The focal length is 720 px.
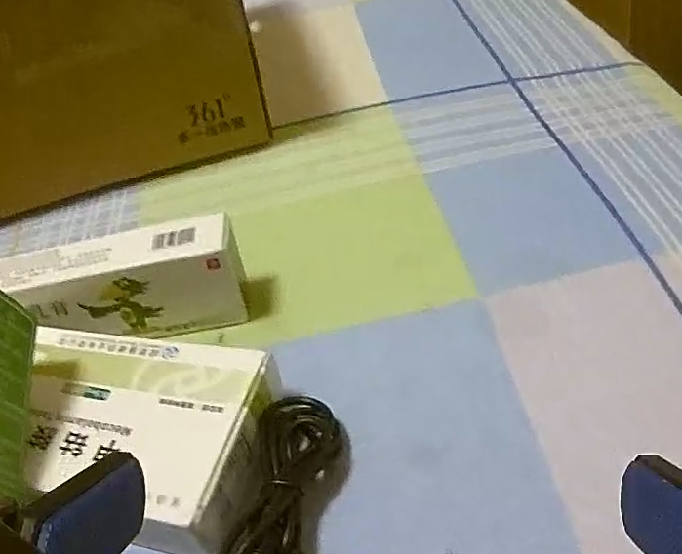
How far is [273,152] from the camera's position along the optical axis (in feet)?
1.28

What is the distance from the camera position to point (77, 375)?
248mm

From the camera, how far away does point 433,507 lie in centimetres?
21.7

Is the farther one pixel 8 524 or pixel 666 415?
pixel 666 415

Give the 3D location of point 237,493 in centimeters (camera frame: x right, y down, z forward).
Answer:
(-3.3, 6.7, 21.8)

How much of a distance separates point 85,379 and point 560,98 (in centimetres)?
29.3

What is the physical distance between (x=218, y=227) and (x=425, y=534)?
5.54 inches

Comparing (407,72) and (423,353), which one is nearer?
(423,353)

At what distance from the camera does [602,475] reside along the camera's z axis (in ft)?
0.70

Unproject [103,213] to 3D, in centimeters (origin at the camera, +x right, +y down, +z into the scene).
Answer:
(-12.7, -3.4, 37.4)

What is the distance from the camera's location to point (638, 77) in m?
0.40

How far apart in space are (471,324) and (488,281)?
25mm

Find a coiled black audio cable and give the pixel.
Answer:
[283, 499]

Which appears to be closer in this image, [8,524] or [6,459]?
[8,524]

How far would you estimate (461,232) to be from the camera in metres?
0.32

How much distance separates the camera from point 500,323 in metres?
0.27

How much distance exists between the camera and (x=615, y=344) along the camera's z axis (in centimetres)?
25.4

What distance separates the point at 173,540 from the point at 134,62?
0.790ft
